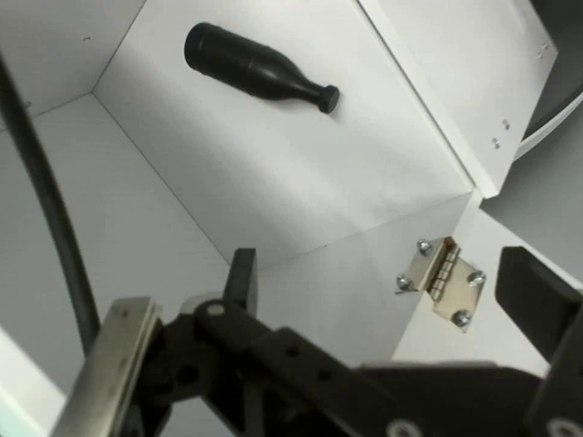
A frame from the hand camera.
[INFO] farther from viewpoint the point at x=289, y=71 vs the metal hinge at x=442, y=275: point at x=289, y=71
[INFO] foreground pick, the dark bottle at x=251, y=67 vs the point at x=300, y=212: dark bottle at x=251, y=67
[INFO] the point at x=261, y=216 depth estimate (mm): 397
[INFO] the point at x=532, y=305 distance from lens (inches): 5.4
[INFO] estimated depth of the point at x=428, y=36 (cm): 28.2
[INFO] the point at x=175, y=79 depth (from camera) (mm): 366
